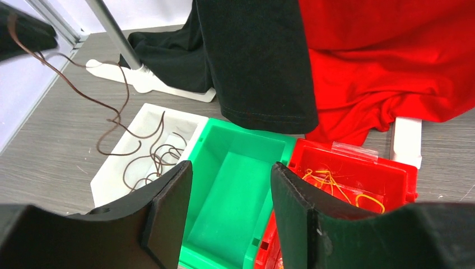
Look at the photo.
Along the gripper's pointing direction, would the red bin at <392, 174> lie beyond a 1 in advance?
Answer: yes
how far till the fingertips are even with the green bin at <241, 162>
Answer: about 12.5 cm
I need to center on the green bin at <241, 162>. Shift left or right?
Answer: right
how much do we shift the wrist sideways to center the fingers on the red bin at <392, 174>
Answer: right 16.2 cm
